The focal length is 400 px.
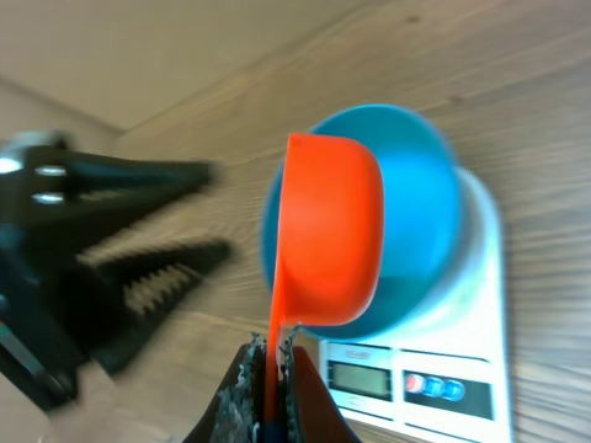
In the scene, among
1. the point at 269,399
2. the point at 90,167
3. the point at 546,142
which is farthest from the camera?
the point at 546,142

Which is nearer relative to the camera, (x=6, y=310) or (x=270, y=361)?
(x=270, y=361)

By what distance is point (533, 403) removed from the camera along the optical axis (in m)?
0.27

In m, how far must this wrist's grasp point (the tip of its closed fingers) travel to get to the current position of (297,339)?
0.33

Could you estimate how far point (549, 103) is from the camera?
0.997 ft

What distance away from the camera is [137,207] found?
0.14 m

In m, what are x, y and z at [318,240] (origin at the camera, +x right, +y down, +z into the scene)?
(0.005, 0.004, 0.089)

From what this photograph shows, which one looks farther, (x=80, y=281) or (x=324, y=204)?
(x=80, y=281)

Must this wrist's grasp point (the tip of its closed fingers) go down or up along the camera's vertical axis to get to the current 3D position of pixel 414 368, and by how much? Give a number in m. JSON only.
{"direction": "down", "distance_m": 0.076}

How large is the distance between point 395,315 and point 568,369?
0.360 feet

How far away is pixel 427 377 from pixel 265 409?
10.32 inches

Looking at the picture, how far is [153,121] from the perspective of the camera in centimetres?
81.9

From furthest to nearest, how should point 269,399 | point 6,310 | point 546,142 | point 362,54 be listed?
point 362,54
point 546,142
point 6,310
point 269,399

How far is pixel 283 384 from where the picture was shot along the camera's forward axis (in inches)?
3.06

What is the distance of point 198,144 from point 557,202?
20.61 inches

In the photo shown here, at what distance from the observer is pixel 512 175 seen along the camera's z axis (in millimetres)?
309

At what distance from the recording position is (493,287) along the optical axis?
10.96 inches

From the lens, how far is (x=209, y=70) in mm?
633

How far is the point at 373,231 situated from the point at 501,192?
0.856 ft

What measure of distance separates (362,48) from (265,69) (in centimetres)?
17.7

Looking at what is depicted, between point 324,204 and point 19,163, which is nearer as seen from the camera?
point 324,204

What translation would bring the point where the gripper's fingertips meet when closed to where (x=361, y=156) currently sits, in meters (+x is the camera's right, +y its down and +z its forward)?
(0.019, -0.050, 0.005)

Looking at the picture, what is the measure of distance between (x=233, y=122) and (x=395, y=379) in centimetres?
43.6

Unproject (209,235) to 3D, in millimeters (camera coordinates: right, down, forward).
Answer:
(-123, 20, 570)

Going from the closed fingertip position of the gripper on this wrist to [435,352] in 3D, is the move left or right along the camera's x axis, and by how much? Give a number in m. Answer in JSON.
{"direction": "right", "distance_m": 0.105}

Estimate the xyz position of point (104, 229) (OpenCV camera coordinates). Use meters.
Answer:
(-0.067, 0.003, 0.138)

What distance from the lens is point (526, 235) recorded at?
29.3 centimetres
